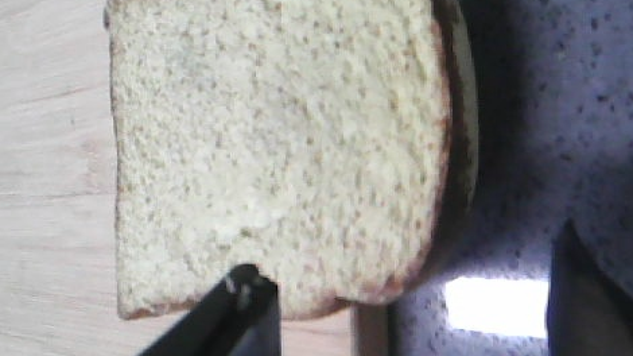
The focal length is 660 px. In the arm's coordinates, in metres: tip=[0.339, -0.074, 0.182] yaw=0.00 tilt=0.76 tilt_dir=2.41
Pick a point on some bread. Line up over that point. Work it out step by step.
Bread: pixel (295, 93)
Spot straight below the gripper: (572, 270)
Offset right in the picture ~ -0.070 m
Offset up in the picture ~ 0.052 m
Picture right, in the arm's axes = (cos(yaw), sin(yaw)) = (cos(0.00), sin(0.00)) = (1.000, 0.000)
Picture up, in the arm's axes = (-sin(yaw), cos(yaw)) = (0.000, 1.000)
Move = offset right * picture right + offset up * picture up = -0.070 * (1.000, 0.000) + 0.052 * (0.000, 1.000) = (-0.070, 0.052) m
New position = tip + move = (0.339, -0.074) + (-0.070, 0.052) = (0.269, -0.022) m
Distance to move = sqrt((-0.070)**2 + 0.052**2) = 0.087 m
Lined up already (within 0.02 m)? 0.087 >= 0.02, so no
